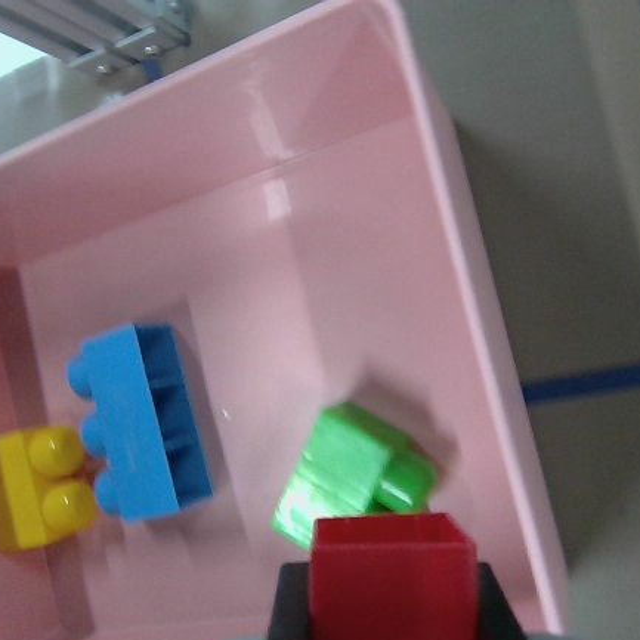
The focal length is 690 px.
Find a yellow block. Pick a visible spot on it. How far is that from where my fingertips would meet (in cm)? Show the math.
Where the fingertips would meet: at (384, 602), depth ≈ 16.0 cm
Yellow block: at (40, 503), depth ≈ 38.3 cm
Ahead = object depth - fingertip depth = 38.3 - 16.0 = 22.3 cm
Right of the fingertips ≈ -17.6 cm
Down from the fingertips ≈ 2.5 cm
Total distance = sqrt(ahead^2 + right^2 + down^2) = sqrt(22.3^2 + (-17.6)^2 + 2.5^2) = 28.5 cm
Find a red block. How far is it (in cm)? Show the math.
Location: (395, 583)
Edges: (311, 611), (476, 611)
Span in pixels = 476 - 311 = 165 px
Actual span ≈ 3.0 cm
Distance from the camera = focal length * actual span / span in pixels = 690 * 3.0 / 165 = 12.5 cm
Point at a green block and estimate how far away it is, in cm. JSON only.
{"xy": [358, 466], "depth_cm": 30.5}
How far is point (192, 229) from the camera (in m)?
0.369
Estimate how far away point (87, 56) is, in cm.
36.1
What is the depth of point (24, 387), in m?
0.424
